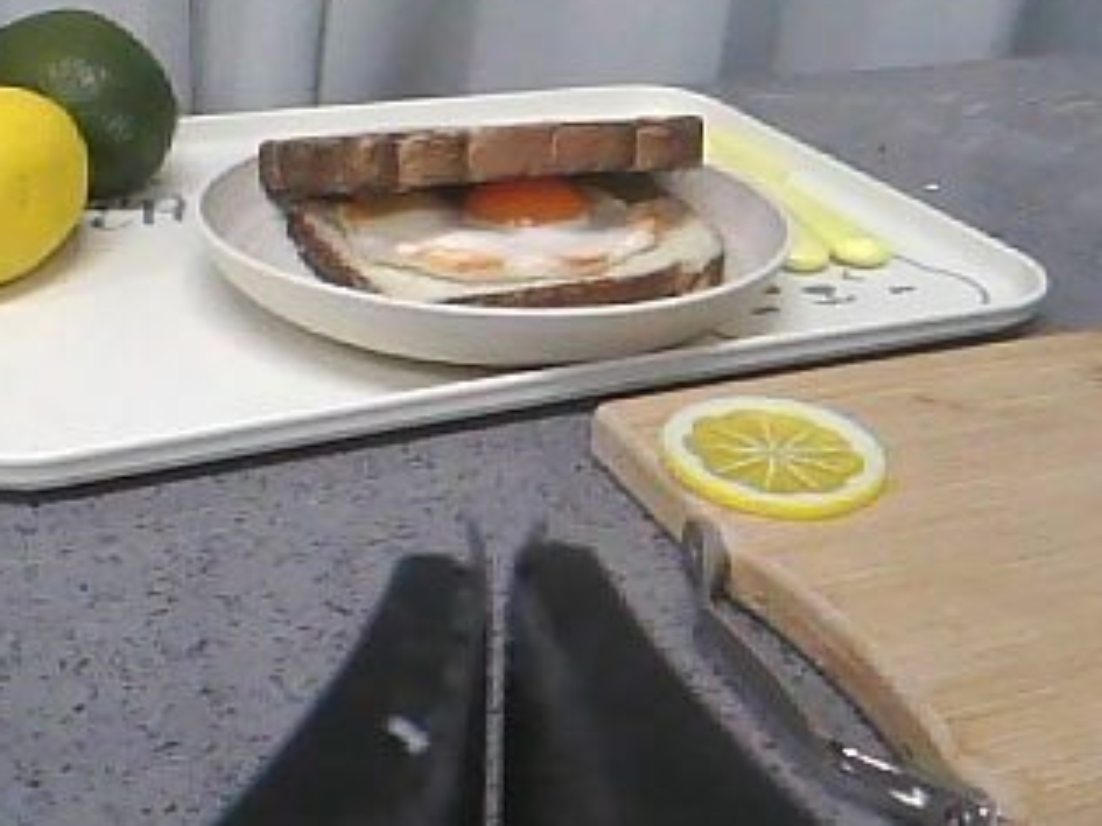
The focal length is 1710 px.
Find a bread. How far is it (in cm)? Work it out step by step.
Location: (383, 162)
Endpoints: (259, 171), (702, 135)
Apparent span = √((702 − 259)² + (171 − 135)²) = 444 px
Real span ≈ 14.8 cm
Distance = focal length × real span / apparent span = 1710 × 14.8 / 444 = 57.0 cm
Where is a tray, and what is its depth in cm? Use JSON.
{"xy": [117, 358], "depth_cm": 51.7}
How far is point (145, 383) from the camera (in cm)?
50.4
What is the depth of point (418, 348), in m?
0.500
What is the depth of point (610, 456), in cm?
46.8
